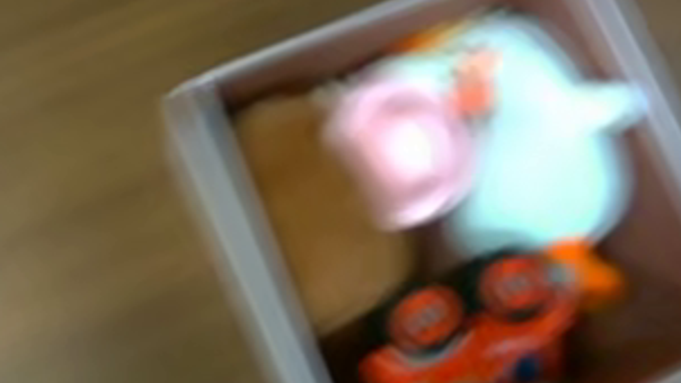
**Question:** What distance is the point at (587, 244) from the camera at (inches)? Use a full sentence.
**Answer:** Looking through the camera, the point at (587, 244) is about 14 in away.

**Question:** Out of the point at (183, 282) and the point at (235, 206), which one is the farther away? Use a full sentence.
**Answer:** From the camera's viewpoint, the farther of the point at (183, 282) and the point at (235, 206) is the point at (183, 282).

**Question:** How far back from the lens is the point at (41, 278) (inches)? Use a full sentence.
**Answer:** As far as I can tell, the point at (41, 278) is 14 in from the camera.

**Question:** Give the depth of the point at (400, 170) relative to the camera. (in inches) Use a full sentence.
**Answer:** The camera is separated from the point at (400, 170) by 13 in.

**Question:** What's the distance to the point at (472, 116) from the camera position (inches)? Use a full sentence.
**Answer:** The distance from the camera to the point at (472, 116) is 14 in.

